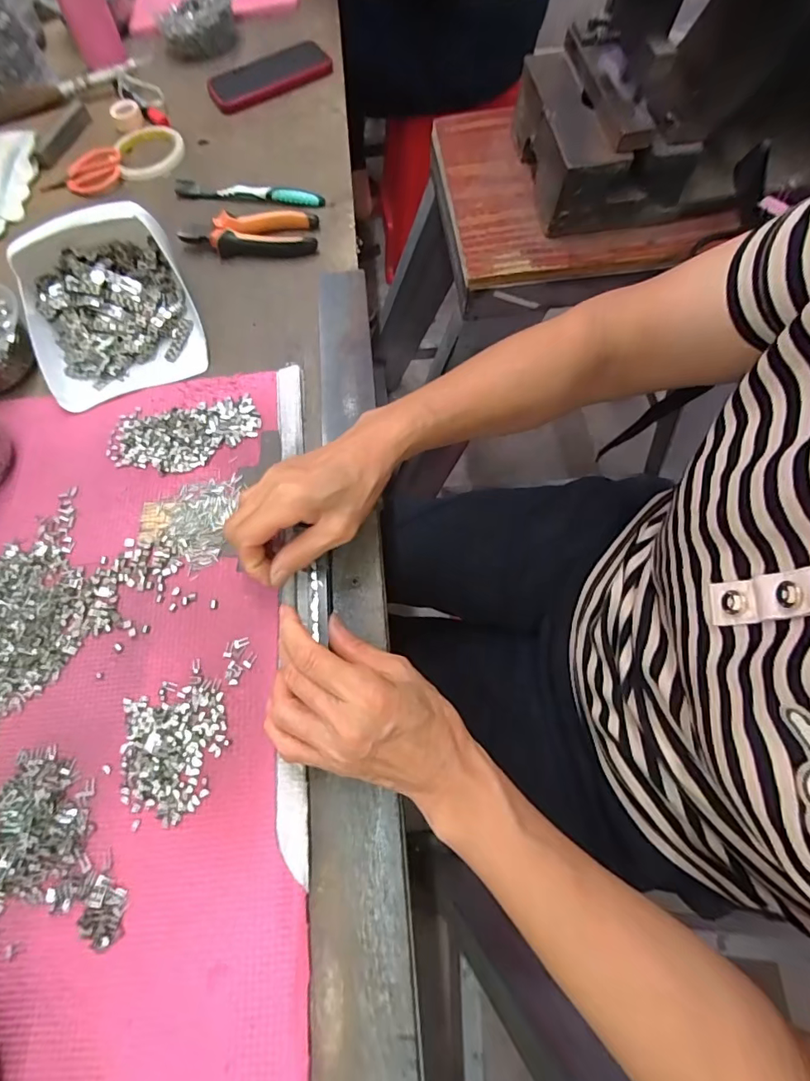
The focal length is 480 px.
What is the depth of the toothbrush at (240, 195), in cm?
56.6
